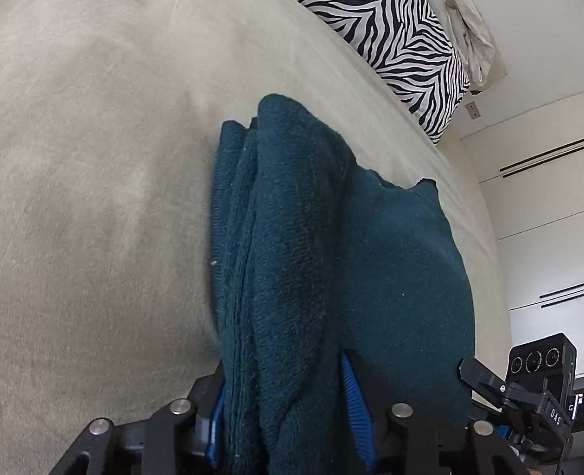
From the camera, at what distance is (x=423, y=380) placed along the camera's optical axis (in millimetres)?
117

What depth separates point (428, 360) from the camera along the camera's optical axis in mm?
125

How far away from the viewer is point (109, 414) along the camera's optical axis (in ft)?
0.191

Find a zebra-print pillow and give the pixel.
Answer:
[382, 29]

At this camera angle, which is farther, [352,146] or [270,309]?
[352,146]

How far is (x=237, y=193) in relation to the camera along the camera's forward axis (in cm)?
10.4

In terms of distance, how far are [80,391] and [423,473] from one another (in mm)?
92

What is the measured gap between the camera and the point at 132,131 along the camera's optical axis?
0.097 m

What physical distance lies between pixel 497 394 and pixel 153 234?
24.1 cm

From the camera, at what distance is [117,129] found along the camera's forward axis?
0.092m

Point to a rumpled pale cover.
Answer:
(470,16)

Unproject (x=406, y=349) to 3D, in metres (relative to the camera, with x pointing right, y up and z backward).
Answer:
(0.056, -0.053, -0.122)

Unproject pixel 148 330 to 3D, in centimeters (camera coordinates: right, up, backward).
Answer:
(-4.6, -2.8, -7.8)

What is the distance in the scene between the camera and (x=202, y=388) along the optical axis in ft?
0.242

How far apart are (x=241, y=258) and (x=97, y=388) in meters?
0.062

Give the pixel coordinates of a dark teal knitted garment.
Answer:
(336, 257)

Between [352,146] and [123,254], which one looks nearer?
[123,254]

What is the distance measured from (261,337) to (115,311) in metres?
0.047

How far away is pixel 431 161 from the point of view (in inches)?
18.98

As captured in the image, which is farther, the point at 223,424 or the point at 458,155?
the point at 458,155

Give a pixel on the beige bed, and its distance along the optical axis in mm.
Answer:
(58, 192), 69 mm
